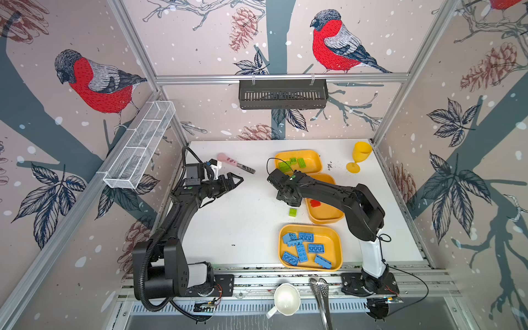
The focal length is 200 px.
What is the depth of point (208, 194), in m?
0.724
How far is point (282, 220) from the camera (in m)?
0.921
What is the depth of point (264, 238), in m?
0.864
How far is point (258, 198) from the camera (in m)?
0.994
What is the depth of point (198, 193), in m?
0.624
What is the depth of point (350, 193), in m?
0.543
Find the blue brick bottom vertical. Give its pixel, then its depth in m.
(293, 243), 0.823 m
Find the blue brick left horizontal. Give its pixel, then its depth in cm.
(288, 257), 79.0 cm
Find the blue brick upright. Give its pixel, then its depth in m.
(302, 256), 0.799 m
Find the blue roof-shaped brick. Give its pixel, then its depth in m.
(287, 237), 0.831 m
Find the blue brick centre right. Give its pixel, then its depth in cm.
(313, 248), 81.3 cm
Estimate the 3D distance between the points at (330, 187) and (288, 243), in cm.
36.4
